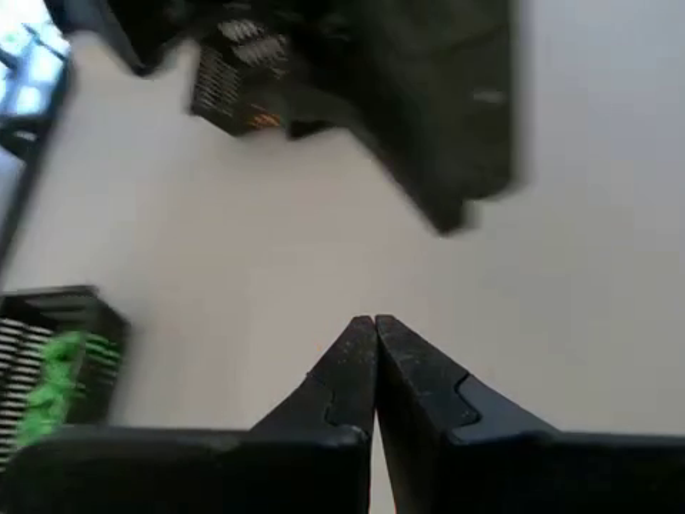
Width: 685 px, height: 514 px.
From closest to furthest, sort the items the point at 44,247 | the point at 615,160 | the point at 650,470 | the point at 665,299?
the point at 650,470
the point at 665,299
the point at 615,160
the point at 44,247

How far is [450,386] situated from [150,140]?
0.450 meters

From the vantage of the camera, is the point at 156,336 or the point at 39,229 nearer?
the point at 156,336

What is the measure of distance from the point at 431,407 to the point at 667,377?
0.717 feet

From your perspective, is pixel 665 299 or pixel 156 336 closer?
pixel 665 299

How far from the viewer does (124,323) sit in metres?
0.349

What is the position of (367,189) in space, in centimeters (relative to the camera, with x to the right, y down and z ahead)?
(1.7, -4.9, 33.7)

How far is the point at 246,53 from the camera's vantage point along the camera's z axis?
42.9 cm

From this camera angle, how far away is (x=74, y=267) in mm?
409

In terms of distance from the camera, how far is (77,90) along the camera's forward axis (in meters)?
0.537

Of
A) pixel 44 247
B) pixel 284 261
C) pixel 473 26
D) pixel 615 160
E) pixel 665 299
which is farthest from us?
pixel 44 247

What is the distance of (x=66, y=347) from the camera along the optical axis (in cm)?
35.8

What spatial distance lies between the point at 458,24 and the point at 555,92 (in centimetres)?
25.4

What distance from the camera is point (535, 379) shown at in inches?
9.68

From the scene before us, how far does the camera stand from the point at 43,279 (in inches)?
16.41

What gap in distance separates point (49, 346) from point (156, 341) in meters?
0.099

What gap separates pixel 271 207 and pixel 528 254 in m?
0.188

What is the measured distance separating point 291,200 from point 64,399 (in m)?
0.211

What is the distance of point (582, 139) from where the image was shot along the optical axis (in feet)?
0.971

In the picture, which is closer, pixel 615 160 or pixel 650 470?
pixel 650 470

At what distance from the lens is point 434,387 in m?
0.071

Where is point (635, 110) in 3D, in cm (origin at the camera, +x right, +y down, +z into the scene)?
(18.0, -9.0, 29.3)

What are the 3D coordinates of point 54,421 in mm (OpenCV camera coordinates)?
(-210, 120, 322)
